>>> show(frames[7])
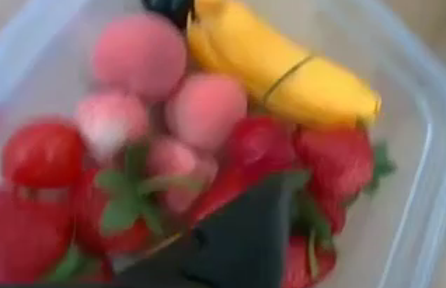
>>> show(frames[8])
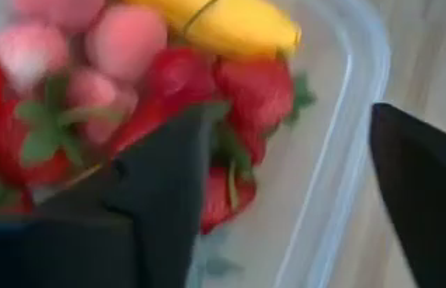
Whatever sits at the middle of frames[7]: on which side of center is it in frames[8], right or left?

left

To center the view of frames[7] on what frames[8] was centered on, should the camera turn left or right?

right

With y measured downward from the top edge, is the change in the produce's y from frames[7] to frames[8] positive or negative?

negative

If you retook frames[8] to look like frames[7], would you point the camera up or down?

up

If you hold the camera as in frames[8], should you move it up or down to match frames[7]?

up

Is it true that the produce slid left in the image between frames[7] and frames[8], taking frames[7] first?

yes

